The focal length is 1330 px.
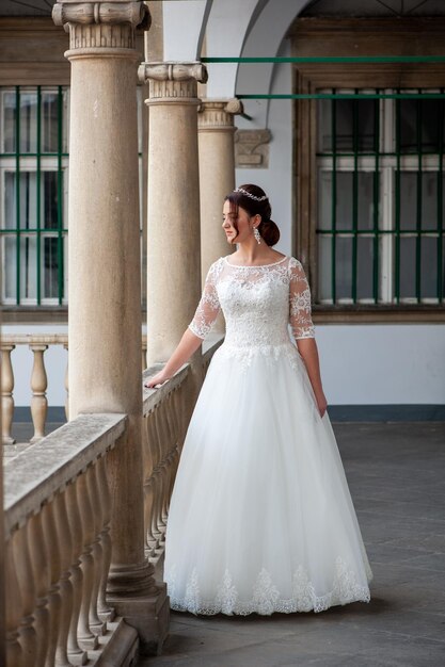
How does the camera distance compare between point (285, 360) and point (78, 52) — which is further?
point (285, 360)

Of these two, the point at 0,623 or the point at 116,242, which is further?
the point at 116,242

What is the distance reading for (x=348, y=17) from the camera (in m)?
12.7

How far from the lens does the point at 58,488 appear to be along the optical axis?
363 cm

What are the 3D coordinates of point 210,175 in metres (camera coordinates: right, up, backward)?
(-0.09, 1.20, -10.05)

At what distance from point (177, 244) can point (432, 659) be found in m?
3.19

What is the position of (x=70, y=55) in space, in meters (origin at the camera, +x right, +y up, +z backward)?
(-0.53, 0.97, -4.66)

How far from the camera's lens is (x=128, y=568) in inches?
188

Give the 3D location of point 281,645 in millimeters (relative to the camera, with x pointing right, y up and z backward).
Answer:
(212, -1126, -4793)

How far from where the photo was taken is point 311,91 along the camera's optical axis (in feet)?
41.9

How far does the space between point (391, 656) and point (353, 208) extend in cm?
869

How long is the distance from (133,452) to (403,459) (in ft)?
18.6

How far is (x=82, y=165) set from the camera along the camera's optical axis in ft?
15.3

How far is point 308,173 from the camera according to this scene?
42.2ft

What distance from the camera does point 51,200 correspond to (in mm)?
13180

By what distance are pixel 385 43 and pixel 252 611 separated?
8.61 m

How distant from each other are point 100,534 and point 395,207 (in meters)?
9.06

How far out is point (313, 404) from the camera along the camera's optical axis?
17.8 ft

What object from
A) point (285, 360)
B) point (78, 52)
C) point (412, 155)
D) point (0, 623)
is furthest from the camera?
point (412, 155)

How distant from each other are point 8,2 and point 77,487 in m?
9.56

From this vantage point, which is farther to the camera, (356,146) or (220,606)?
(356,146)

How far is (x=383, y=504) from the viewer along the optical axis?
26.5 ft

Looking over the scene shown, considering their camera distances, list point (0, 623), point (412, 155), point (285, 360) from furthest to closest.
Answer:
point (412, 155) > point (285, 360) > point (0, 623)
